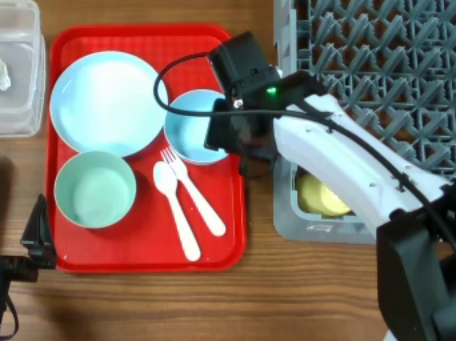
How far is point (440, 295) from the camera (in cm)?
46.2
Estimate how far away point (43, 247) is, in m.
0.691
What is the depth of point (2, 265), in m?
0.678
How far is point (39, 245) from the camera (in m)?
0.682
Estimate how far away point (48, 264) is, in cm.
72.2
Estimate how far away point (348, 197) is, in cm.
53.9
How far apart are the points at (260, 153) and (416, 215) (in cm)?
34.3
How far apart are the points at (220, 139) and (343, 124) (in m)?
0.251
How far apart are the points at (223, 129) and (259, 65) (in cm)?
13.6
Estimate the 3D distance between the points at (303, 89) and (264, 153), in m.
0.195
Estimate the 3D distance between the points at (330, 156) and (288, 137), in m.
0.061
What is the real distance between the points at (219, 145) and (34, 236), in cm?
26.9
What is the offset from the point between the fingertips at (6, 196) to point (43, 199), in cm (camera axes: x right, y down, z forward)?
4.9, 0.3, -1.5
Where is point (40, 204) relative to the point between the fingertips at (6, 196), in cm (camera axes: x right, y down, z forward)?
4.8, 0.9, -2.7
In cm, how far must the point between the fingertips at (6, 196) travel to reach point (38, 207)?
5.6
